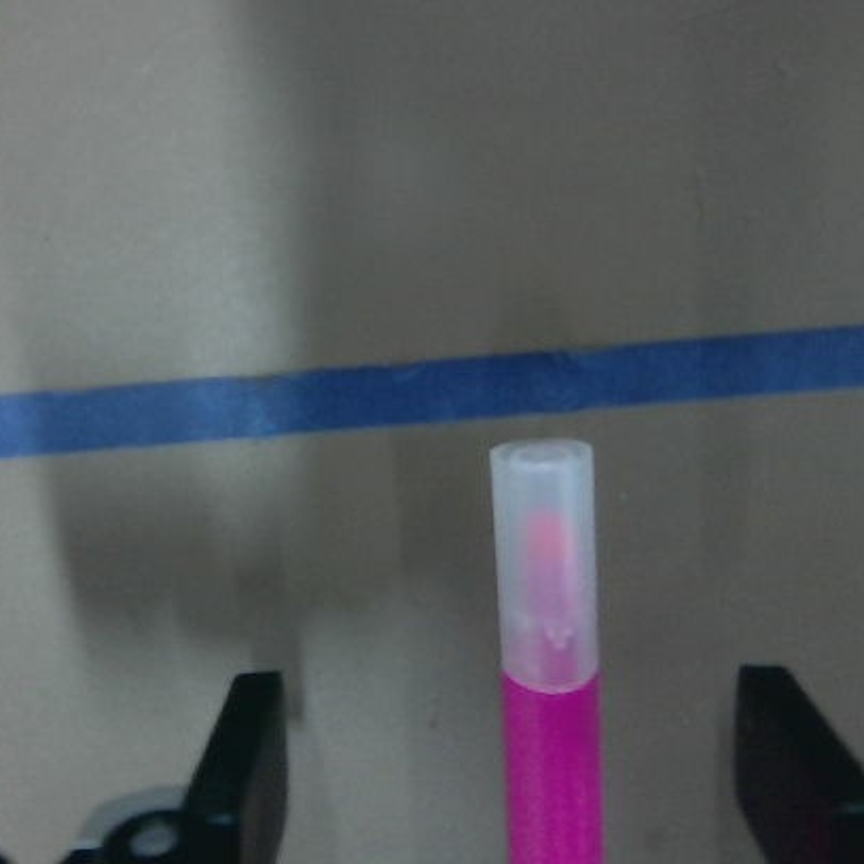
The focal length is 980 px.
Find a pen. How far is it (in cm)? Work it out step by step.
Pixel: (541, 477)
Endpoints: (502, 654), (595, 651)
Apparent size = √((595 - 502)² + (654 - 651)²) = 93 px
Physical size ≈ 1.5 cm
Depth = focal length · physical size / apparent size = 980 · 1.5 / 93 = 15.8 cm
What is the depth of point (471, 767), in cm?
16.5
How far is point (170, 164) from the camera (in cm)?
14.5
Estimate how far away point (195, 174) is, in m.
0.146
